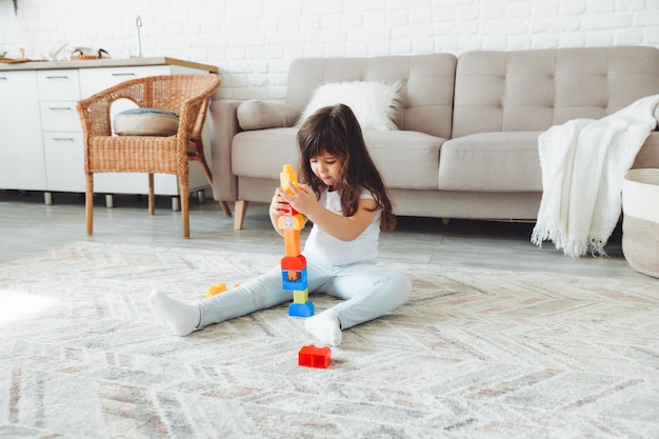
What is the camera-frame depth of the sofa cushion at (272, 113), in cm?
256.4
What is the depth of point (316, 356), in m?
1.15
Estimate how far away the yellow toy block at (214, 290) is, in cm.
161.7
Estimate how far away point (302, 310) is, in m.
1.44
